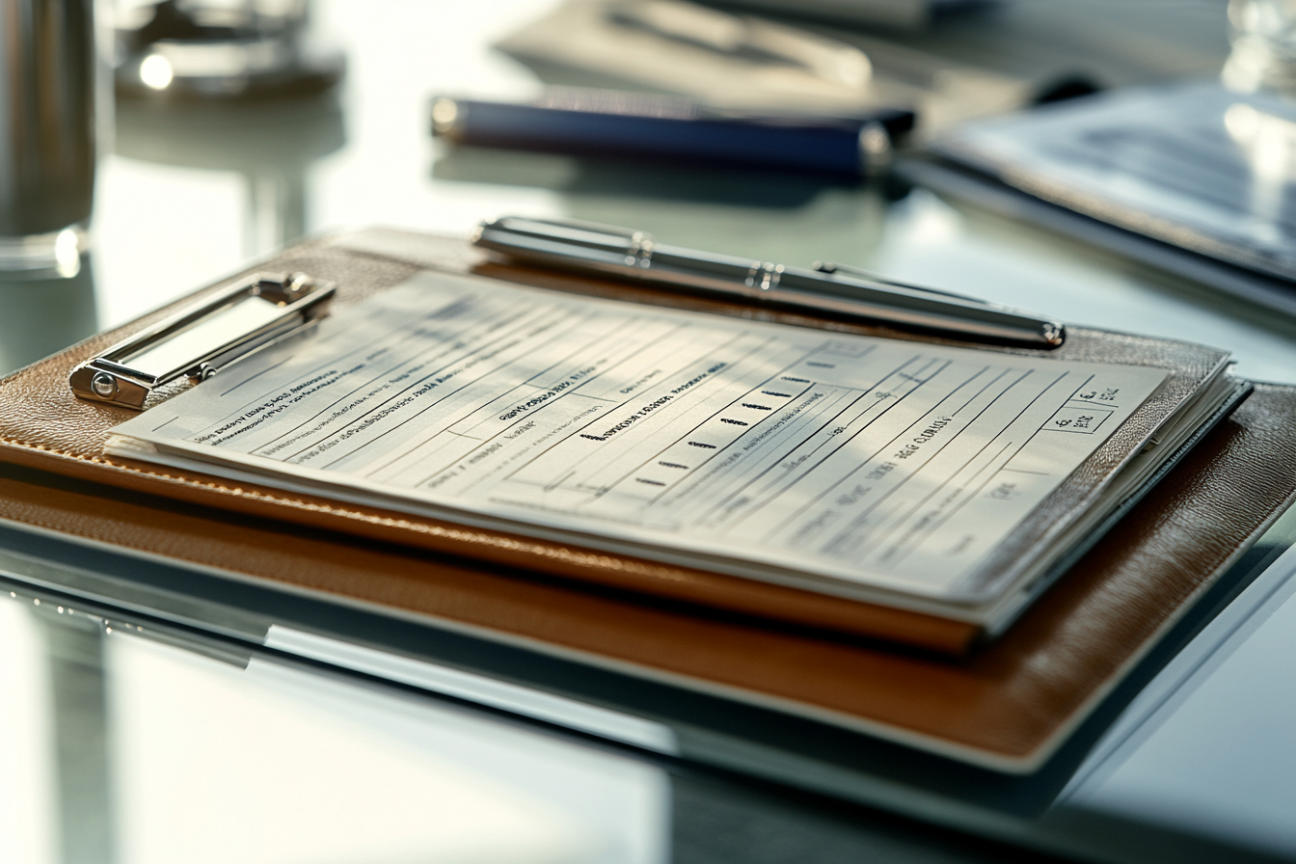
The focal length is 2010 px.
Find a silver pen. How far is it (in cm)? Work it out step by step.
Position in the image: (764, 279)
Opposite edges: (478, 227), (1065, 336)
Apparent span = sqrt((1065 - 478)**2 + (336 - 227)**2) = 597 px
Actual span ~ 13.5 cm
Distance from the camera = focal length * actual span / apparent span = 2010 * 13.5 / 597 = 45.5 cm
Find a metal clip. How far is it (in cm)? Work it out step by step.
Position in the image: (202, 338)
Opposite edges: (75, 392), (332, 283)
Apparent span = sqrt((332 - 75)**2 + (392 - 283)**2) = 279 px
Actual span ~ 5.8 cm
Distance from the camera = focal length * actual span / apparent span = 2010 * 5.8 / 279 = 41.8 cm
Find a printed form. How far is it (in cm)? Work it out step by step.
Position in the image: (662, 429)
Opposite edges: (118, 429), (1090, 452)
Apparent span = sqrt((1090 - 118)**2 + (452 - 429)**2) = 972 px
Actual span ~ 18.5 cm
Distance from the camera = focal length * actual span / apparent span = 2010 * 18.5 / 972 = 38.3 cm
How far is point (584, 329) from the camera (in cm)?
43.1
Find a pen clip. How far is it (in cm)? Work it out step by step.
Position in the image: (888, 282)
Opposite edges: (812, 264), (991, 305)
Apparent span = sqrt((991 - 812)**2 + (305 - 264)**2) = 184 px
Actual span ~ 4.2 cm
Distance from the camera = focal length * actual span / apparent span = 2010 * 4.2 / 184 = 45.9 cm
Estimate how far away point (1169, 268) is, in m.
0.532
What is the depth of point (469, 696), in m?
0.348
